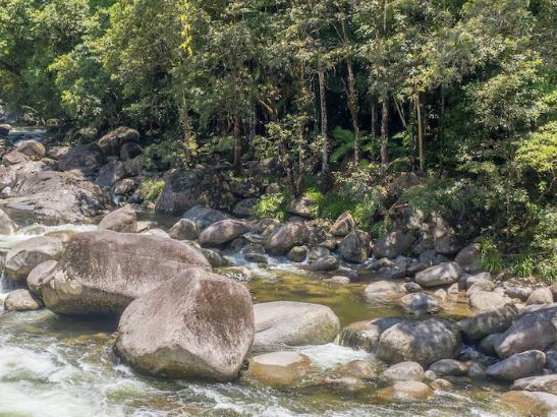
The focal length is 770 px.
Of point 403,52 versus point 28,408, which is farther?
point 403,52

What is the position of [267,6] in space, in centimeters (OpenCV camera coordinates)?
(-35, -567, 2162)

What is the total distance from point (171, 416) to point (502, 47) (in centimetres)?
1057

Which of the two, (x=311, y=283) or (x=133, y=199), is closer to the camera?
(x=311, y=283)

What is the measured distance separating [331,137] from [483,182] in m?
7.69

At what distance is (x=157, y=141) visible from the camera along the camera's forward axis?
30.6 m

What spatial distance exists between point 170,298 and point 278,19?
10.6 m

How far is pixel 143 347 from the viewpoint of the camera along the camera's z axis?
39.8 feet

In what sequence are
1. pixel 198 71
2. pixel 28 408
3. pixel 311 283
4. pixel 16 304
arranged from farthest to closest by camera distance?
pixel 198 71 > pixel 311 283 > pixel 16 304 > pixel 28 408

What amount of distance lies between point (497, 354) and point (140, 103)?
16.5 meters

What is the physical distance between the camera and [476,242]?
63.2ft

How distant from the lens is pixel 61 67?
2769 centimetres

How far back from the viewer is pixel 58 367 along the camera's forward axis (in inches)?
491

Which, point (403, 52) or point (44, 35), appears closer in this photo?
point (403, 52)

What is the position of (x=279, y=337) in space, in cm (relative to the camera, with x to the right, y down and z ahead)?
(-3, 227, 1395)

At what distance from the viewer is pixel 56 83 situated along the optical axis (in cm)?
2993

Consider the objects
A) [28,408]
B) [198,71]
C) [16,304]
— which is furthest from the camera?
[198,71]

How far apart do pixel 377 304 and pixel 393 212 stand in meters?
4.50

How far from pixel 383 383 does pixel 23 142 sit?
23805 mm

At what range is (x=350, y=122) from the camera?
27.7 m

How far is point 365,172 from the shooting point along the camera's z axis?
2193 centimetres

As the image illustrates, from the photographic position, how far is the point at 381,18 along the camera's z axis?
19.5m

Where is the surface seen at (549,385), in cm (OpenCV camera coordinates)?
(402, 267, 1263)
